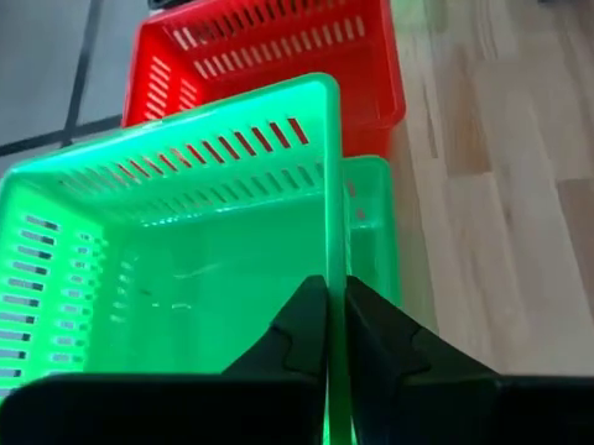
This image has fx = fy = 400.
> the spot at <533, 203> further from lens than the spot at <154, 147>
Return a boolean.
true
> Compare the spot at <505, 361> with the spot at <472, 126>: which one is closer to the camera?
the spot at <505, 361>
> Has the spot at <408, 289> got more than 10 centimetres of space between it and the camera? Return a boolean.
true
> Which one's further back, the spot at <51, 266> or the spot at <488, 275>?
the spot at <488, 275>
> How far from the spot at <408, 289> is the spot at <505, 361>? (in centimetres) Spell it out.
nine centimetres
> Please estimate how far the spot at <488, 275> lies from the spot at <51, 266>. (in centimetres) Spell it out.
thirty centimetres
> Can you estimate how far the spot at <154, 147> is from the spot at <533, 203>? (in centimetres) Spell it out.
thirty-one centimetres
